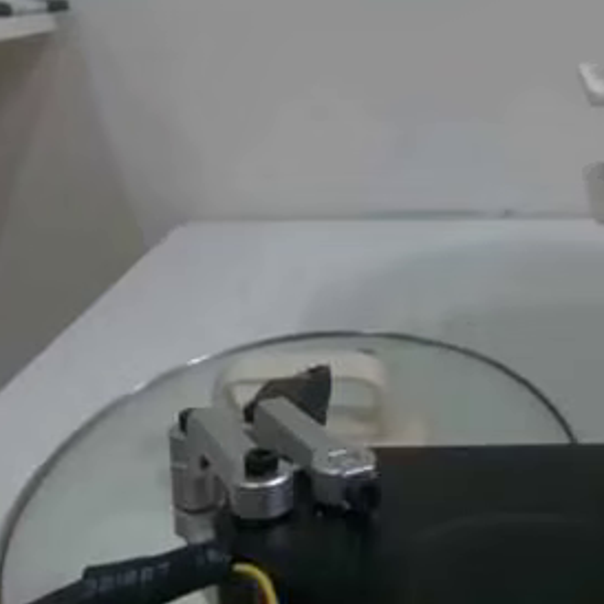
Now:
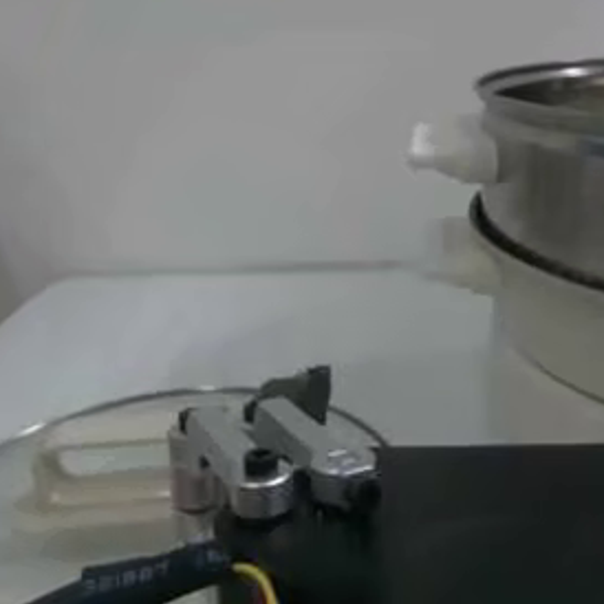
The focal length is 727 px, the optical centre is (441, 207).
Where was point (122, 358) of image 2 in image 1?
[257, 297]
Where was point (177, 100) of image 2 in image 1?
[299, 44]
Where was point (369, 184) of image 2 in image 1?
[487, 130]
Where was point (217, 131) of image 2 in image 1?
[337, 76]
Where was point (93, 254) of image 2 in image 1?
[215, 197]
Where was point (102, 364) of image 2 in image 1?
[239, 302]
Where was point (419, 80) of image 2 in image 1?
[543, 23]
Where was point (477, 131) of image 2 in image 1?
out of view
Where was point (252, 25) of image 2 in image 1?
out of view
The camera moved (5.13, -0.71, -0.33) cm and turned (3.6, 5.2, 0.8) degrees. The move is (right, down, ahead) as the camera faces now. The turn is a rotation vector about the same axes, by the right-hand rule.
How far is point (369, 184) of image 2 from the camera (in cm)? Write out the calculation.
Match in image 1: (487, 130)
Lens distortion: small
Corrected for the turn = (487, 130) rotated by (-3.6, -5.2, -0.8) degrees = (420, 176)
Parallax in x = 420 − 369 = 51 px
Pixels from centre = 420 − 441 = -21 px
Depth = (focal length × move right − pixels from centre × move ahead) / parallax = (727 × 5.13 − (-21) × (-0.33)) / 51 = (3729.51 − 6.93) / 51 = 3722.58 / 51 = 73.0 cm
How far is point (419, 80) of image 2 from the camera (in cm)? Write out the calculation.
Match in image 1: (543, 23)
Lens distortion: small
Corrected for the turn = (543, 23) rotated by (-3.6, -5.2, -0.8) degrees = (473, 71)
Parallax in x = 473 − 419 = 54 px
Pixels from centre = 473 − 441 = 32 px
Depth = (focal length × move right − pixels from centre × move ahead) / parallax = (727 × 5.13 − 32 × (-0.33)) / 54 = (3729.51 − (-10.56)) / 54 = 3740.07 / 54 = 69.3 cm
